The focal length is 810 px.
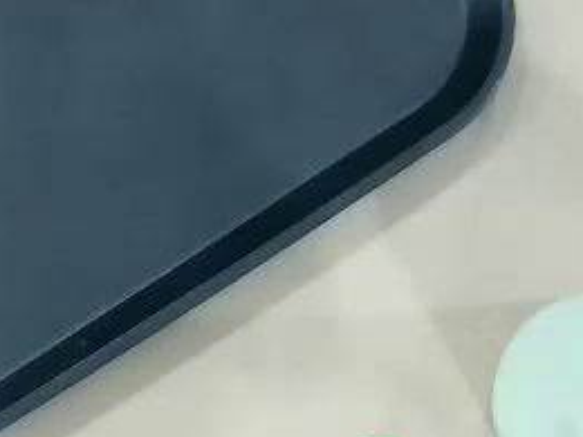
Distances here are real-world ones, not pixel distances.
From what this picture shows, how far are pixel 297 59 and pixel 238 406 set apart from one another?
0.372 feet

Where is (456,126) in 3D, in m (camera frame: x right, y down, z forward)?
(0.053, -0.029, 0.254)

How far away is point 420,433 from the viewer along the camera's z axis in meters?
0.254

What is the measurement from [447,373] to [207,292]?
0.083 metres

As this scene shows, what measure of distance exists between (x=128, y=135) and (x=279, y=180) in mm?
50

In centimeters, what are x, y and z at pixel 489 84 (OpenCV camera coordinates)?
(6.5, -4.3, 25.7)

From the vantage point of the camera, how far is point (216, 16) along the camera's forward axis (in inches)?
10.39

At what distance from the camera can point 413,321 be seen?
0.259 meters

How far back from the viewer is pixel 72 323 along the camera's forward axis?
24.4cm

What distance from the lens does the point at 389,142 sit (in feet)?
0.852

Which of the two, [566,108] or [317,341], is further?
[566,108]

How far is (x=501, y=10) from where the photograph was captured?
0.863ft

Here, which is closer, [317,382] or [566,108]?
[317,382]

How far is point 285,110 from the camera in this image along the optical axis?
26.1cm

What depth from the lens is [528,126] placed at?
27.2 centimetres

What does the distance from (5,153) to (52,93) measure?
2.5 centimetres

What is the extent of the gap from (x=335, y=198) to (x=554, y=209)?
8.0 centimetres

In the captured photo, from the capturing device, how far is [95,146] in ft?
0.831

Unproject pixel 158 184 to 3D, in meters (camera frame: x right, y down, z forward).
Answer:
(-0.042, -0.011, 0.253)

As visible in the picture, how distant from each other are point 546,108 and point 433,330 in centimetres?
8.7
